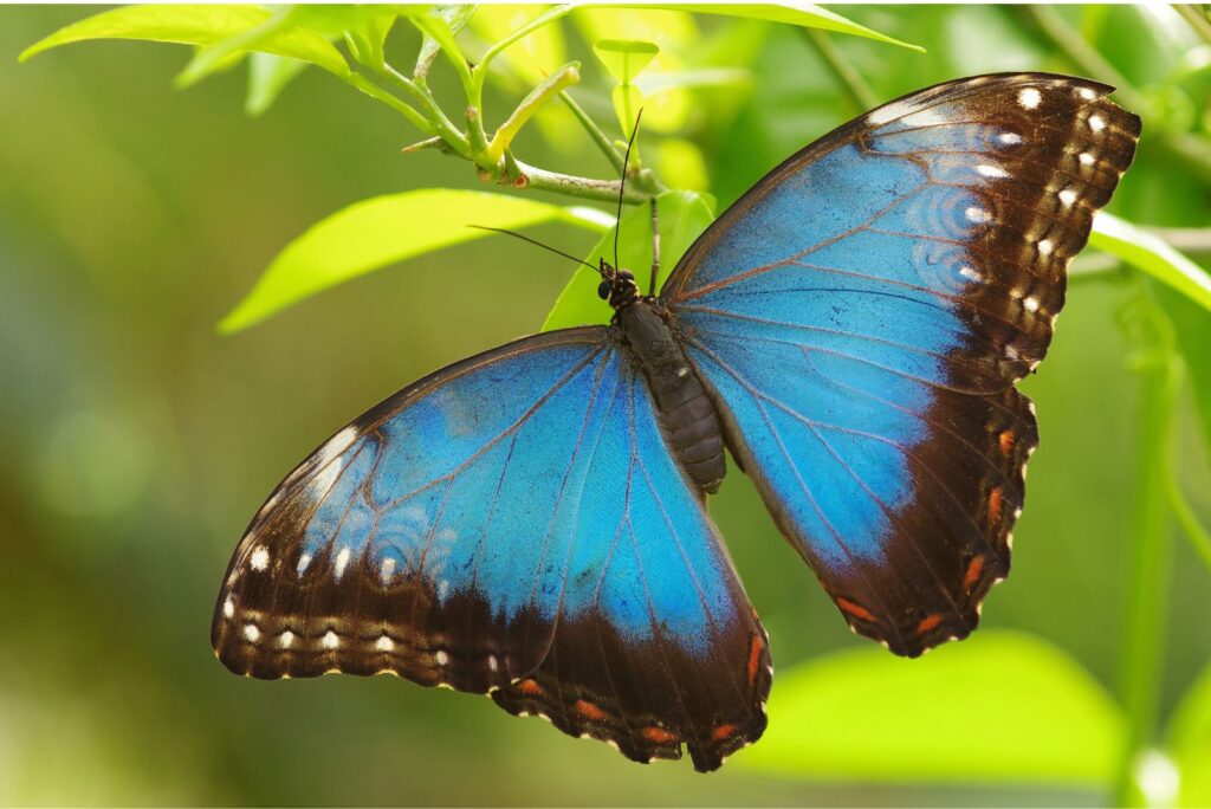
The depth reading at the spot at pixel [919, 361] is 190 mm.
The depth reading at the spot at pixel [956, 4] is 212 mm.
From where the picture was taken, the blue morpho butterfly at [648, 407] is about 203 mm away.
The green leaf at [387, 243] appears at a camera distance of 187 mm.
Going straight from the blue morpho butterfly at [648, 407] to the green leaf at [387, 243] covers 38 mm.
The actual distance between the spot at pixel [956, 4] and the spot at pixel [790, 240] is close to 46 mm.
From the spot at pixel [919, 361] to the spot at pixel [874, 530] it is 20 mm.
